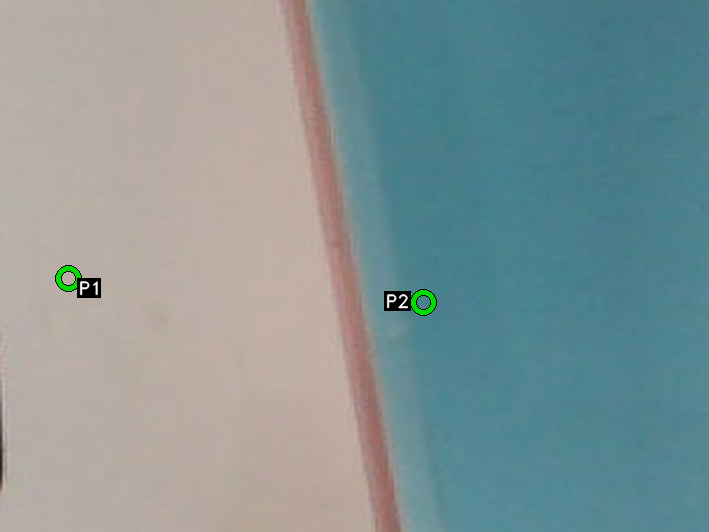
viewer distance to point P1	22 cm
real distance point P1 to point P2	7 cm
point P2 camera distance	22 cm
